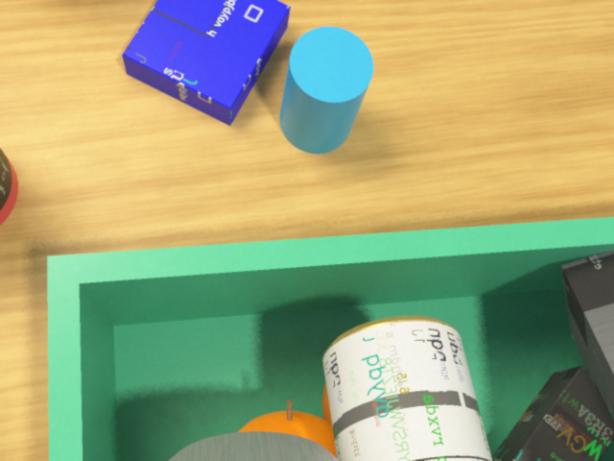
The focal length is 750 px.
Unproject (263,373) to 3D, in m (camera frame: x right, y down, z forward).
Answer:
(-0.026, 0.086, 0.454)

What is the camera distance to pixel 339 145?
50.2 centimetres

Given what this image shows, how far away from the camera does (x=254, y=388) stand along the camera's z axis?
0.45 metres

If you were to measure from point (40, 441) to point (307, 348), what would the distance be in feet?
0.54

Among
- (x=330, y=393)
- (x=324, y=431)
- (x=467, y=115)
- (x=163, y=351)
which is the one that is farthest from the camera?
(x=467, y=115)

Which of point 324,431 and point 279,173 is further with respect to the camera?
point 279,173

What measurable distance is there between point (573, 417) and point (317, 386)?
148mm

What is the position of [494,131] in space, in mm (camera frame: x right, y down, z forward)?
(130, -69, 522)

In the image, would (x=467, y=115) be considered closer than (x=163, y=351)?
No

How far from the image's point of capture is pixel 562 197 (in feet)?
1.68

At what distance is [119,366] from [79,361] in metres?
0.12

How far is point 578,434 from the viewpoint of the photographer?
0.42m

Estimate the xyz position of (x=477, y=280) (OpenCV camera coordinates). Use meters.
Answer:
(0.098, 0.029, 0.434)

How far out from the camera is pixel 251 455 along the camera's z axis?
31.2 centimetres

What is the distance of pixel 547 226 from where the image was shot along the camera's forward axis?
375mm

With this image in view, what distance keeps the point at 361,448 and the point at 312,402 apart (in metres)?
0.14

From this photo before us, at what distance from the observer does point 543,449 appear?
0.42m

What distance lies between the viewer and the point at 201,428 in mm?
441

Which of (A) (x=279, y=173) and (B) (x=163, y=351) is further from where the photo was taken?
(A) (x=279, y=173)

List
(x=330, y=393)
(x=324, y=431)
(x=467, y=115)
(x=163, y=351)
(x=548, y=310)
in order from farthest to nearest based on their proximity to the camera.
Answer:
(x=467, y=115)
(x=548, y=310)
(x=163, y=351)
(x=324, y=431)
(x=330, y=393)

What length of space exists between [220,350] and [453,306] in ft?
0.49

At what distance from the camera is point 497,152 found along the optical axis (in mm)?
517

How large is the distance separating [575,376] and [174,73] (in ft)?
1.00
